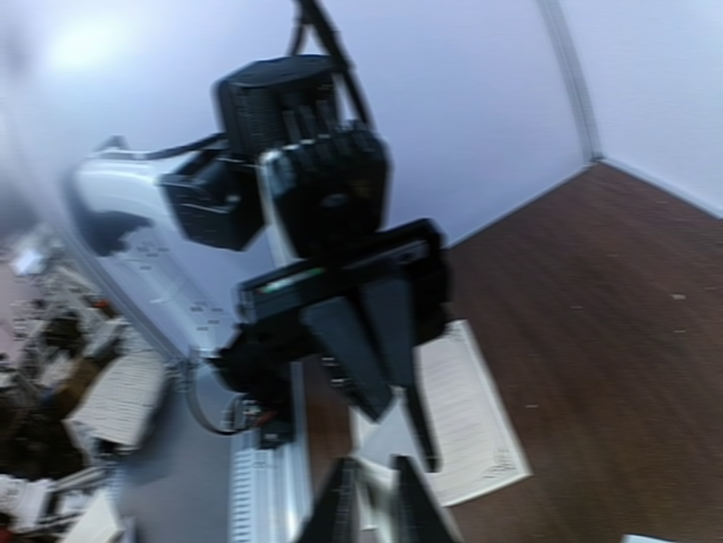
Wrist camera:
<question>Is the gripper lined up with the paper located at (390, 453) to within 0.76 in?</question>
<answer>Yes</answer>
